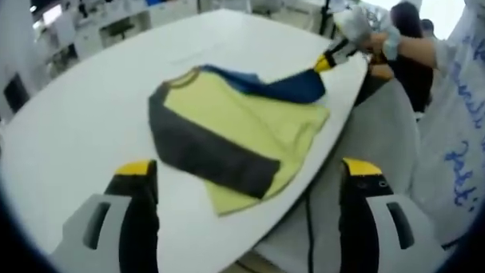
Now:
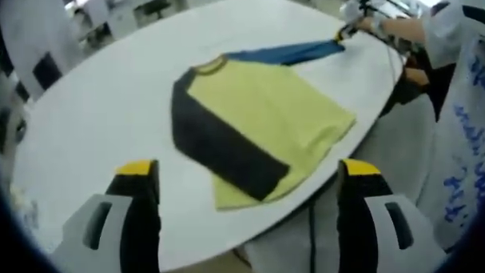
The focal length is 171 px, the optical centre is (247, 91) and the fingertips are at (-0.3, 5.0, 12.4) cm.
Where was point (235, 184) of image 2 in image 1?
[230, 187]
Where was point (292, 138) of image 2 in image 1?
[275, 136]
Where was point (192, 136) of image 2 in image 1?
[176, 146]
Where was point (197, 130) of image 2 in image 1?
[180, 140]
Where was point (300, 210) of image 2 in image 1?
[299, 202]
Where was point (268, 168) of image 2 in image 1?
[260, 166]
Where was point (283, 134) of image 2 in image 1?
[265, 133]
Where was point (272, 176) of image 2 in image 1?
[266, 173]
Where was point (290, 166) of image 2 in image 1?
[281, 161]
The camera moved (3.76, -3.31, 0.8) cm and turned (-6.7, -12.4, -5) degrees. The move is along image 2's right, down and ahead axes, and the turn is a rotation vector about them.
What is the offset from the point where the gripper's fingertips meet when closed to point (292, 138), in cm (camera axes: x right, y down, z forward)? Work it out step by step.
In image 1: (275, 136)
Lens distortion: small
Without the rotation = (275, 136) rotated by (6.7, 12.4, 5) degrees = (310, 121)
Disparity in x = 310 - 292 = 18 px
Pixels from centre = 310 - 247 = 63 px
Depth = (focal length × move right - pixels from centre × move ahead) / disparity = (171 × 3.76 - 63 × 0.8) / 18 = (642.96 - 50.4) / 18 = 592.56 / 18 = 32.9 cm
Right of the camera ≈ 9.3 cm
Down from the camera ≈ 9.7 cm
From the fingertips = (right, down, depth) - fingertips = (9.3, 9.7, 32.9) - (-0.3, 5.0, 12.4) = (9.6, 4.7, 20.5) cm
Between the fingers? no
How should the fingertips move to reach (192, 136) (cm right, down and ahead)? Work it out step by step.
In image 1: (176, 146)
Lens distortion: too large to triangulate
Estimated depth ≈ 34.8 cm
Right of the camera ≈ -11.9 cm
Down from the camera ≈ 9.9 cm
From the fingertips = (right, down, depth) - fingertips = (-11.9, 9.9, 34.8) - (-0.3, 5.0, 12.4) = (-11.6, 4.9, 22.4) cm
Between the fingers? no
